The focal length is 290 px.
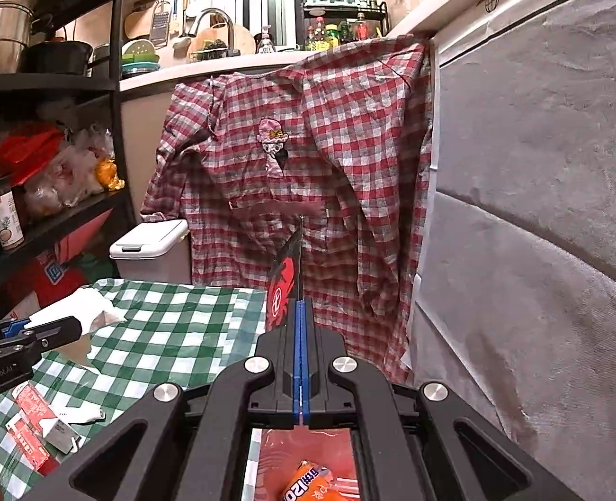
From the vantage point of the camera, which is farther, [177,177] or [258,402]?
[177,177]

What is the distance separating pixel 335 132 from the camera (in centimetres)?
53.0

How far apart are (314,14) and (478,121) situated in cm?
118.2

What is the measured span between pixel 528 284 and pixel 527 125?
0.471 feet

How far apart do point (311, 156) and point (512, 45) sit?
0.500m

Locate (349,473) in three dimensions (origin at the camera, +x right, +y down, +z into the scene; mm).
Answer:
(76, 394, 401)

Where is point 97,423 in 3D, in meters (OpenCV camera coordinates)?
(-0.268, 0.229, 0.252)

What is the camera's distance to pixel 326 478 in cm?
37.7

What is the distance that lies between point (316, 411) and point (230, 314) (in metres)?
0.446

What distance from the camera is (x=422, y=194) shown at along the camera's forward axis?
0.461 m

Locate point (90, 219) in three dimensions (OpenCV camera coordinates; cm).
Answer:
(-60.1, -8.0, 63.7)

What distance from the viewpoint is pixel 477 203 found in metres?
0.302

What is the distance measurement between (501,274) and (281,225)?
57.9 cm

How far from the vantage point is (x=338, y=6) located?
95.0 centimetres

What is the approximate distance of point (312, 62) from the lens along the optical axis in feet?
1.737

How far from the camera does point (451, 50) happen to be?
29.9 cm

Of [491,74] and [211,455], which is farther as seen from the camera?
[491,74]

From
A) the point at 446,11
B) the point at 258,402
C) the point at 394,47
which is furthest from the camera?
the point at 394,47

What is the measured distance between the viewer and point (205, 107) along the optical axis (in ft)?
2.366

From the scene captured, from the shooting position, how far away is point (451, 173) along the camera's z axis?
359 mm

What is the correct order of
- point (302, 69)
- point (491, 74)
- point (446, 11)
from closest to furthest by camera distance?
1. point (491, 74)
2. point (446, 11)
3. point (302, 69)

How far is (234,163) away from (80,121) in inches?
24.85

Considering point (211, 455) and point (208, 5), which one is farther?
point (208, 5)
